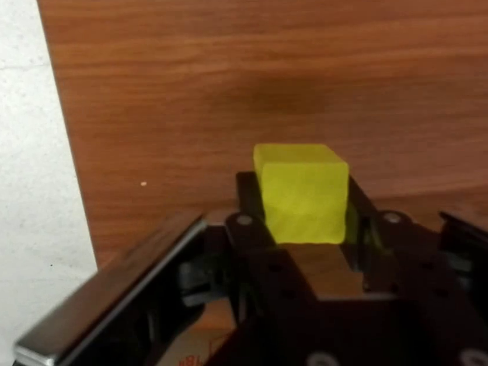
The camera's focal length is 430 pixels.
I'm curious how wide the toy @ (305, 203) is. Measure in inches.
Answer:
1.1
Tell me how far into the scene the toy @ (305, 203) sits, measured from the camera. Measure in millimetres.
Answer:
143
